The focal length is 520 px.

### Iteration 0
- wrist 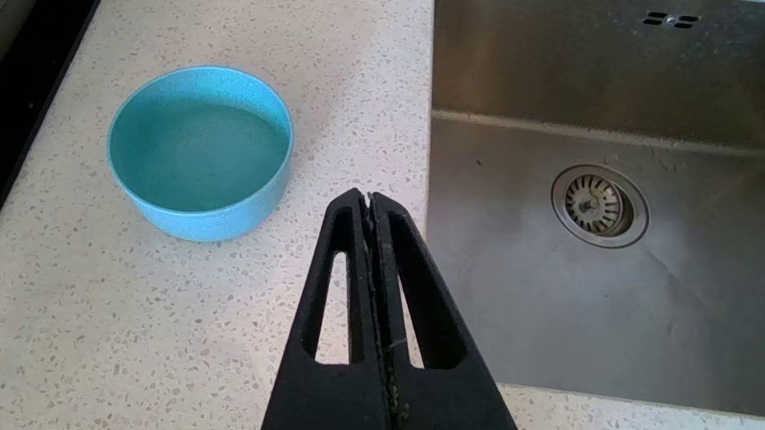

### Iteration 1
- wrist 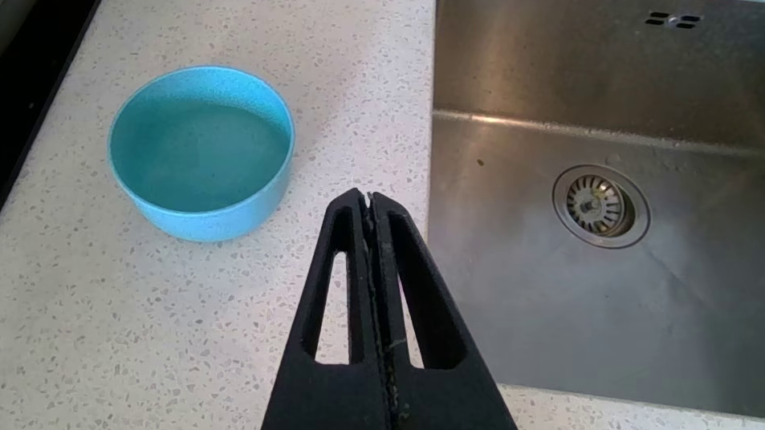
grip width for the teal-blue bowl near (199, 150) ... 12 centimetres
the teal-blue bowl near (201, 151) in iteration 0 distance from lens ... 38 centimetres
